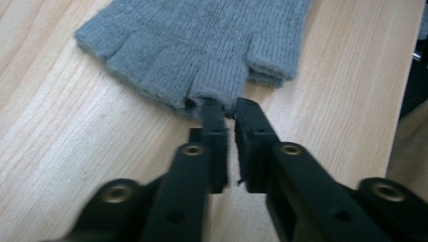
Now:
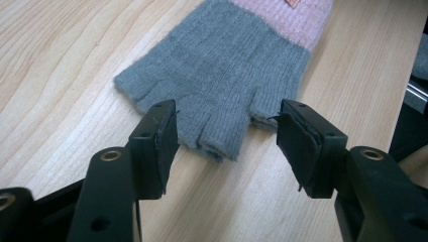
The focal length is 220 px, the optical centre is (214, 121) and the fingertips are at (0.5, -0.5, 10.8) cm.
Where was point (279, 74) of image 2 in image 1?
[278, 15]
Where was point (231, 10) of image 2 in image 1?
out of view
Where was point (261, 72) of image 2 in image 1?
[257, 14]
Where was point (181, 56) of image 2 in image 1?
[156, 1]
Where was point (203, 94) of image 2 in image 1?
[188, 43]
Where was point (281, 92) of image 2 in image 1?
[282, 36]
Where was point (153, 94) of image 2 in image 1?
[126, 48]
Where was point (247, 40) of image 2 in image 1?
out of view
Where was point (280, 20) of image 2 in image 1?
out of view
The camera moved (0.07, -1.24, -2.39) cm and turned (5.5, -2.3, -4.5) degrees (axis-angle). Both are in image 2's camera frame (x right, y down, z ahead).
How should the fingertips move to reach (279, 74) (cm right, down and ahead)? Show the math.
Match in image 1: (278, 15)
Lens distortion: small
Corrected for the turn = (278, 15) rotated by (-5.5, 2.3, 4.5) degrees = (292, 44)
Shift in y = 44 - 74 = -30 px
Pixels from centre = 44 - 121 = -77 px
Depth = (focal length * move down - pixels from centre * move ahead) / shift = (220 * (-1.24) - (-77) * (-2.39)) / (-30) = (-272.8 - 184.03) / (-30) = -456.83 / (-30) = 15.2 cm
Right of the camera = (x - centre x) * depth / focal length = (279 - 214) * 15.2 / 220 = 4.5 cm
Down from the camera = (y - centre y) * depth / focal length = (74 - 121) * 15.2 / 220 = -3.2 cm
Offset = (right, down, depth) - fingertips = (4.5, -3.2, 15.2) - (0.5, -0.5, 10.8) = (4.0, -2.7, 4.4) cm
Between the fingers? no
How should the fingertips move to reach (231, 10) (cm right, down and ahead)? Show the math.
Match in image 1: out of view, so can't triangulate
Estimated depth ~ 15.9 cm
Right of the camera = (x - centre x) * depth / focal length = (231 - 214) * 15.9 / 220 = 1.2 cm
Down from the camera = (y - centre y) * depth / focal length = (10 - 121) * 15.9 / 220 = -8.0 cm
Offset = (right, down, depth) - fingertips = (1.2, -8.0, 15.9) - (0.5, -0.5, 10.8) = (0.7, -7.5, 5.1) cm
Between the fingers? no
